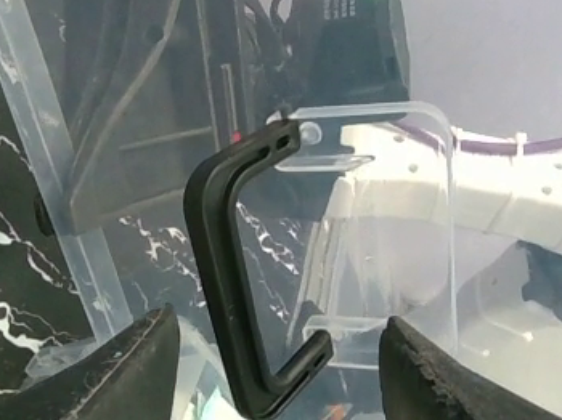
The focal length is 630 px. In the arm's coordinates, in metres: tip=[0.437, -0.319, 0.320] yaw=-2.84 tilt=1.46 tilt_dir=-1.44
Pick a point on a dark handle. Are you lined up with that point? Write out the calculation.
Dark handle: pixel (262, 391)
Going straight down, the gripper lands at: (238, 322)
Offset right in the picture ≈ 0.024 m
Offset up in the picture ≈ -0.010 m
Picture right, in the arm's axes = (cos(yaw), sin(yaw)) = (cos(-2.84), sin(-2.84)) = (-0.955, -0.297)
Picture up, in the arm's axes = (-sin(yaw), cos(yaw)) = (0.297, -0.955)
Move = offset right × picture right + offset up × picture up = 0.024 × (-0.955, -0.297) + (-0.010) × (0.297, -0.955) = (-0.026, 0.002) m
Target = tip + move = (0.437, -0.319) + (-0.026, 0.002) = (0.411, -0.317) m
Distance to move = √((-0.026)² + 0.002²) = 0.026 m
Lined up (within 0.02 m)? 0.026 ≥ 0.02, so no
